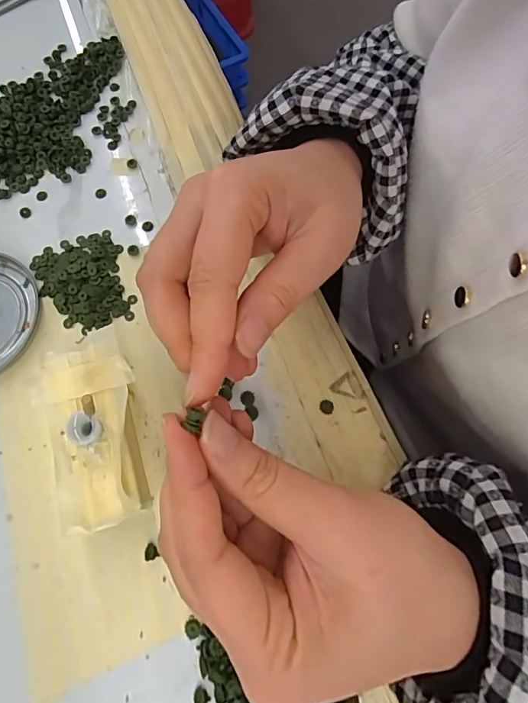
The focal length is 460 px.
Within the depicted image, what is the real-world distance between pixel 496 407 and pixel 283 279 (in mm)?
127

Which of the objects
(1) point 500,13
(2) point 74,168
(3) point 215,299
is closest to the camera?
(3) point 215,299

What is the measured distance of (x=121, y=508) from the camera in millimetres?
215

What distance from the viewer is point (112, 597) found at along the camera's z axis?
238 mm

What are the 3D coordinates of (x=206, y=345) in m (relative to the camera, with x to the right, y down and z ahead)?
(-0.021, -0.004, 0.163)

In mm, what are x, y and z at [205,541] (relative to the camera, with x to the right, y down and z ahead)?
(-20, 56, 158)

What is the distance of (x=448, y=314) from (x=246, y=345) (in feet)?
0.429

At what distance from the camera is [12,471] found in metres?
0.244

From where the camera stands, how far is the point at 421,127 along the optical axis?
0.248 m

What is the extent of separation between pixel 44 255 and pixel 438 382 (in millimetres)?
247

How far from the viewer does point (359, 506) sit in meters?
0.178

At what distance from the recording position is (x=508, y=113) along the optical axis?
204 millimetres

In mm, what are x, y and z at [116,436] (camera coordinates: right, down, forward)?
(-71, 37, 223)

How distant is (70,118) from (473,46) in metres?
0.251

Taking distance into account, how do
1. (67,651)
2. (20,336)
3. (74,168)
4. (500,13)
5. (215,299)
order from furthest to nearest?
1. (74,168)
2. (20,336)
3. (67,651)
4. (500,13)
5. (215,299)

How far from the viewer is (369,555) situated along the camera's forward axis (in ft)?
0.564

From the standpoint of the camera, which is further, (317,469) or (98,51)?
(98,51)

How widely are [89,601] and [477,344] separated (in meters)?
0.220

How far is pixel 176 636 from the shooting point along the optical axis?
238 millimetres

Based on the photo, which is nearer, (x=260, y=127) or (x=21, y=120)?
(x=260, y=127)

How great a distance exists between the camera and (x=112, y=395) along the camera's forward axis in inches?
8.91

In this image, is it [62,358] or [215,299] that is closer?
[215,299]

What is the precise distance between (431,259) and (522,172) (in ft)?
0.210
